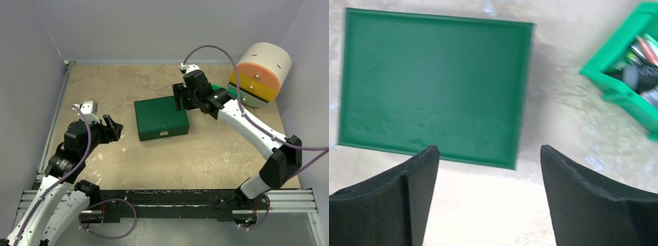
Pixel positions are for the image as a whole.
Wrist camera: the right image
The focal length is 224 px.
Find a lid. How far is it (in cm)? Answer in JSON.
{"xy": [434, 87], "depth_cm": 26.0}
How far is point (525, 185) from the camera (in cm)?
35.3
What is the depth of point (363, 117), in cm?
27.2
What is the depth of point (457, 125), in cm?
26.2
